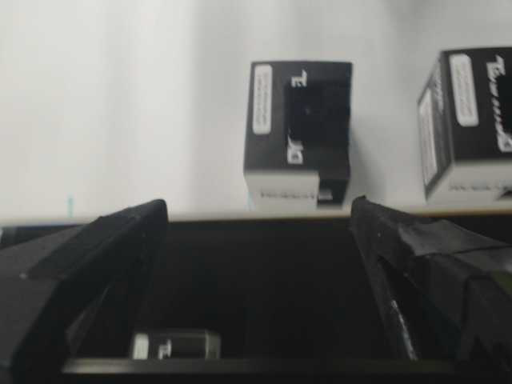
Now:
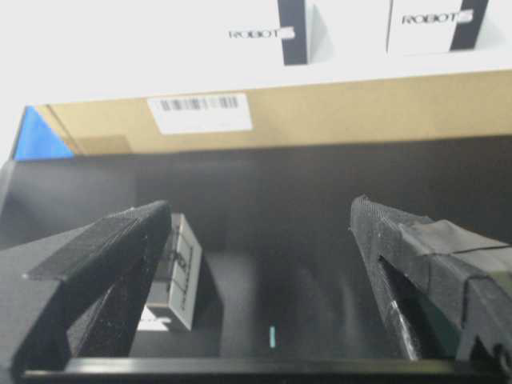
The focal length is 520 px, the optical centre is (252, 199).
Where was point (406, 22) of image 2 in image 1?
[453, 188]
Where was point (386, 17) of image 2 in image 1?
[427, 159]
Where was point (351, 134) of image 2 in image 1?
hidden
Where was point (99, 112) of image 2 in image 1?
hidden
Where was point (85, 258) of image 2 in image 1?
on the gripper
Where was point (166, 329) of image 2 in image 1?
out of view
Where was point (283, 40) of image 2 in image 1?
[319, 200]
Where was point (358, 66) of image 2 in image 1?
hidden
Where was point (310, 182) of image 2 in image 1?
[328, 267]
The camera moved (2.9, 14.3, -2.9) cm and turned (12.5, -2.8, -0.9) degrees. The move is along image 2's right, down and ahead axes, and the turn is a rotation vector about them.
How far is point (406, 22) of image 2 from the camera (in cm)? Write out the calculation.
Match in image 1: (453, 188)
Lens distortion: small
With the camera's turn undone = (453, 188) rotated by (-12.5, 2.8, 0.9) degrees = (487, 307)
Parallax in y = 307 - 22 = 285 px
Pixels from centre = 307 - 199 = 108 px
Depth = (focal length * move down - pixels from centre * move ahead) / parallax = (520 * 14.3 - 108 * (-2.9)) / 285 = (7436 - (-313.2)) / 285 = 7749.2 / 285 = 27.2 cm
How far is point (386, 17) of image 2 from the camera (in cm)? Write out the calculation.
Match in image 1: (427, 159)
Lens distortion: small
With the camera's turn undone = (427, 159) rotated by (-12.5, 2.8, 0.9) degrees = (457, 276)
Parallax in y = 276 - 17 = 259 px
Pixels from centre = 276 - 199 = 77 px
Depth = (focal length * move down - pixels from centre * move ahead) / parallax = (520 * 14.3 - 77 * (-2.9)) / 259 = (7436 - (-223.3)) / 259 = 7659.3 / 259 = 29.6 cm
